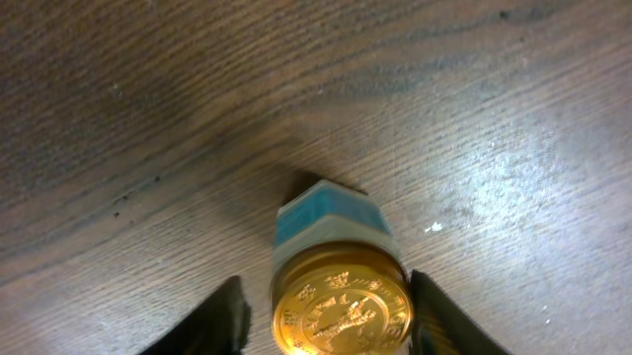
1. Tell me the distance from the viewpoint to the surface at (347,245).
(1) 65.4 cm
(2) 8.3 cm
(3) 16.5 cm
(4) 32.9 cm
2
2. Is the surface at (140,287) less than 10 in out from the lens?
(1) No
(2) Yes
2
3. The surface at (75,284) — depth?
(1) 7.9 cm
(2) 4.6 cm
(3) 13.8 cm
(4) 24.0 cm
3
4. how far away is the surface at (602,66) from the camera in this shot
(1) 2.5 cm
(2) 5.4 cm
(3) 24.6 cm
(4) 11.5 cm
4
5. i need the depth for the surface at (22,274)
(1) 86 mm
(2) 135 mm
2
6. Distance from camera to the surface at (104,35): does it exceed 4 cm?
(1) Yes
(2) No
1
